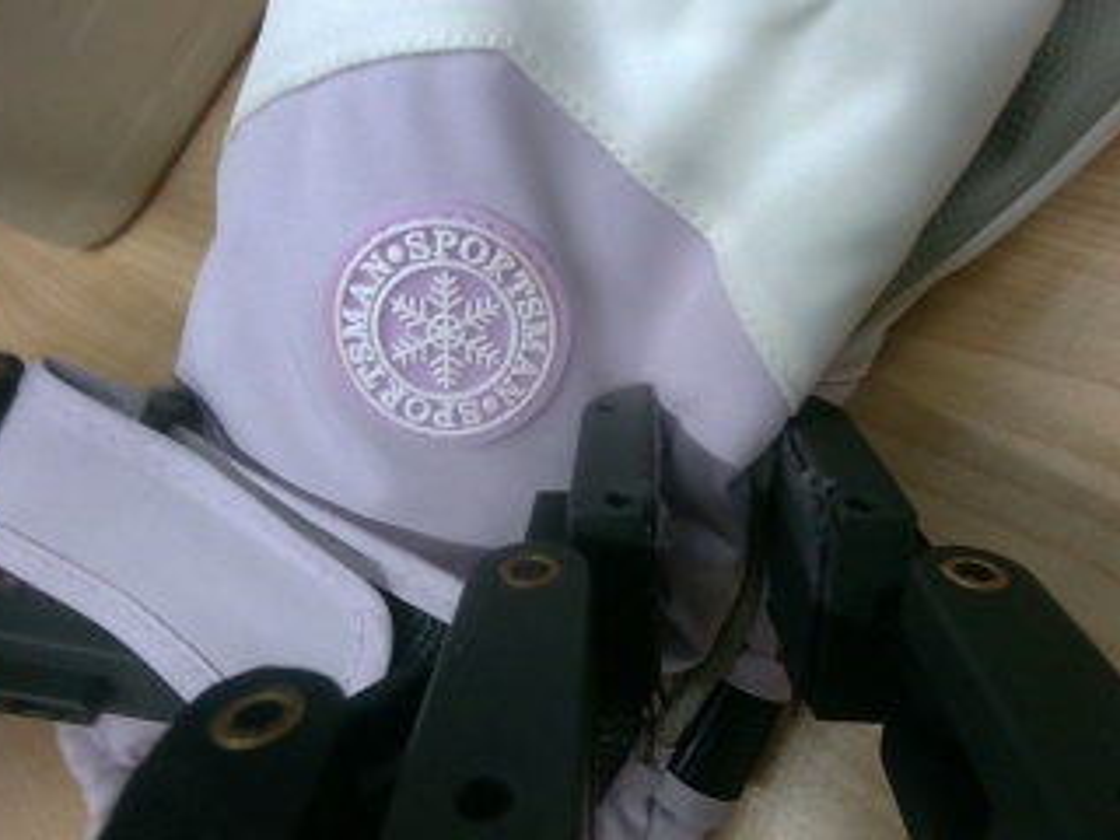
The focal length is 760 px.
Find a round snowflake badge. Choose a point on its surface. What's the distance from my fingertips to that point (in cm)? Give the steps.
Where the fingertips would meet: at (692, 463), depth: about 11.2 cm
Round snowflake badge: at (449, 323), depth: about 9.3 cm
Forward = object depth - fingertip depth = 9.3 - 11.2 = -1.9 cm
Right of the fingertips: about -3.1 cm
Down from the fingertips: about -1.8 cm
Total distance = sqrt(forward^2 + right^2 + down^2) = sqrt((-1.9)^2 + (-3.1)^2 + (-1.8)^2) = 4.1 cm
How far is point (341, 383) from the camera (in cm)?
9.6
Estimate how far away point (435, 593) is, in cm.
9.2
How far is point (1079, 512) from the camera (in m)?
0.11
